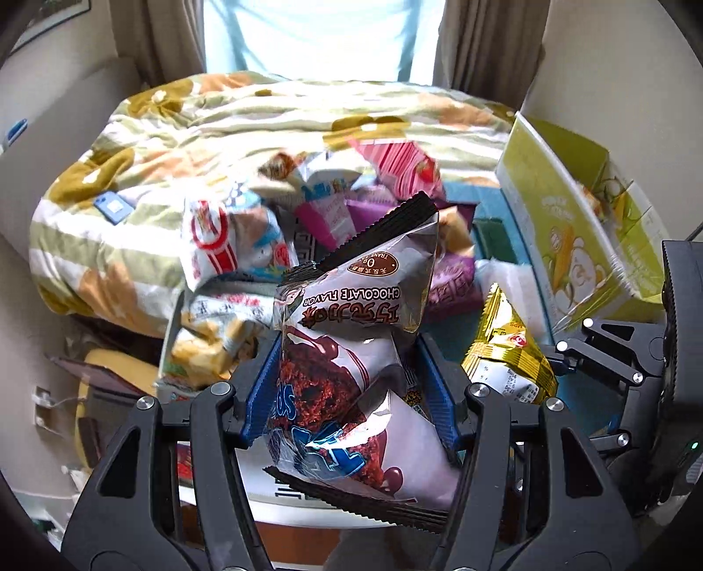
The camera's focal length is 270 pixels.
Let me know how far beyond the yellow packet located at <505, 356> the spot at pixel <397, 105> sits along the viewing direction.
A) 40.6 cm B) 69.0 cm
B) 69.0 cm
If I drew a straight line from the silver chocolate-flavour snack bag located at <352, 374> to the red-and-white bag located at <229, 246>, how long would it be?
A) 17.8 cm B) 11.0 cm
A) 17.8 cm
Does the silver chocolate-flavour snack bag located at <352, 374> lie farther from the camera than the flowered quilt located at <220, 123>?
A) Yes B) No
B) No
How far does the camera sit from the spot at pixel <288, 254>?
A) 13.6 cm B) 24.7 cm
B) 24.7 cm
